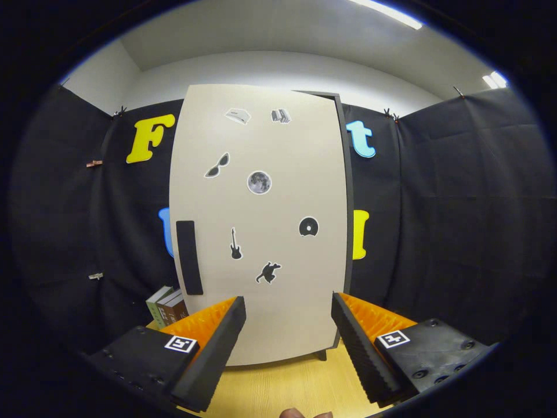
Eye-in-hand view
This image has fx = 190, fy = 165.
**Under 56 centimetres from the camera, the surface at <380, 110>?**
No.

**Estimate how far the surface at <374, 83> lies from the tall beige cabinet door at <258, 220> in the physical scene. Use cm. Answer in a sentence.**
That's roughly 161.6 centimetres.

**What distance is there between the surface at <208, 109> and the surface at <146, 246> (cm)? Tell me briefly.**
~84.1 centimetres

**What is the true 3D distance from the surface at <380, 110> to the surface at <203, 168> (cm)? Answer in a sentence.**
The distance is about 135.0 centimetres.

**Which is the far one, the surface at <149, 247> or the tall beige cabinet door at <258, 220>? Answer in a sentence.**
The surface at <149, 247> lies farther out.

